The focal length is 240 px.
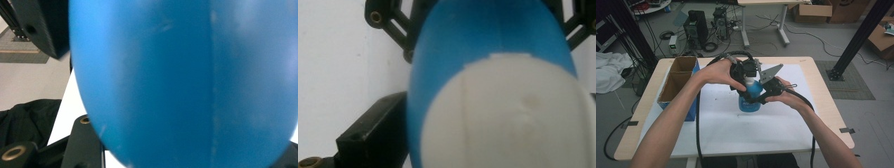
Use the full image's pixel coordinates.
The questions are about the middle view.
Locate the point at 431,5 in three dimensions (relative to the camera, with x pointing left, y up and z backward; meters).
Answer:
(0.006, 0.034, -0.107)

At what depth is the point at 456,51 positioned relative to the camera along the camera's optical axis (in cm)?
7.9

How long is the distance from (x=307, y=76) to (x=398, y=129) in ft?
0.92

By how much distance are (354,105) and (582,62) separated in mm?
283

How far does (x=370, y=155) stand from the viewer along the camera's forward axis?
0.07 m

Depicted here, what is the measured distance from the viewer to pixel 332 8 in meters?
0.33

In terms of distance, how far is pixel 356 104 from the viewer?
12.36 inches

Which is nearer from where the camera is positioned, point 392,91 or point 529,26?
point 529,26

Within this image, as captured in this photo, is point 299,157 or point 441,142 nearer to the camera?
point 441,142

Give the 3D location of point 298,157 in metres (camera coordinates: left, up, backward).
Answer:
(0.185, -0.093, -0.320)

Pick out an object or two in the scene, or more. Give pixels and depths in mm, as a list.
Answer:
- white cap [516, 144]: 67 mm

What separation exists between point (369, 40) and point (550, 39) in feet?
0.89

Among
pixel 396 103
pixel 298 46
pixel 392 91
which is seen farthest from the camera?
pixel 298 46

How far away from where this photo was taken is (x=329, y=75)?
321mm

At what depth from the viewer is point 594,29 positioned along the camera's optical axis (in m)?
0.10

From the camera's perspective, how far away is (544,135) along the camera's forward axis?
6.7 centimetres

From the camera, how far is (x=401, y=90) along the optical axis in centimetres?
30.6
